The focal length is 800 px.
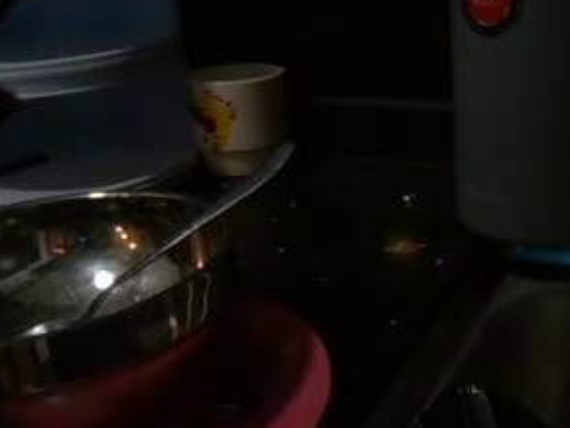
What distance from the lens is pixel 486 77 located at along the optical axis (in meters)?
0.483

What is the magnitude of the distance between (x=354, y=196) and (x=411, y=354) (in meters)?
0.227

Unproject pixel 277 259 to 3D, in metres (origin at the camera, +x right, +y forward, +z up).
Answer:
(-0.004, 0.533, -0.030)

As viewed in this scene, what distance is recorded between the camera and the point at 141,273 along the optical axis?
37.9 centimetres

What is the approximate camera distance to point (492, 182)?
1.666 ft

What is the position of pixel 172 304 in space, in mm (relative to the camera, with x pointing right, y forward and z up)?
(-43, 316, -35)

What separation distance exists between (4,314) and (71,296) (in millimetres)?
30

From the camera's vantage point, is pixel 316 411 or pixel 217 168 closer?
pixel 316 411

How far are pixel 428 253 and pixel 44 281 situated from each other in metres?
0.239

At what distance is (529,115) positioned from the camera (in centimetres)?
47.6

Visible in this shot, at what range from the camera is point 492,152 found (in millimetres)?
500

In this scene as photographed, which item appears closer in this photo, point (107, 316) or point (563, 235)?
point (107, 316)

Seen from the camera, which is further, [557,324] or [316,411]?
[557,324]

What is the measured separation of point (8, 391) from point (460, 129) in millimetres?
336

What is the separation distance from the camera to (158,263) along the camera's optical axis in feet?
1.240

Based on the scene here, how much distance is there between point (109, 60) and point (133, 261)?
0.263m

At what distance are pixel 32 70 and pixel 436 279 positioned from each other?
324 millimetres

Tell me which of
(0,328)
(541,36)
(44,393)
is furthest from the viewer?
(541,36)

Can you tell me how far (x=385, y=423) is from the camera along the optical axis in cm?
37.8

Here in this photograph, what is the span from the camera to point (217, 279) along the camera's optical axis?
0.339 m

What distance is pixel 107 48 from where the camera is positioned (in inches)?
24.81

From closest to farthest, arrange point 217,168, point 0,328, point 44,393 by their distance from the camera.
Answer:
1. point 44,393
2. point 0,328
3. point 217,168

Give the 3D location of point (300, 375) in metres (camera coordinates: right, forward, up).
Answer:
(0.007, 0.368, -0.075)
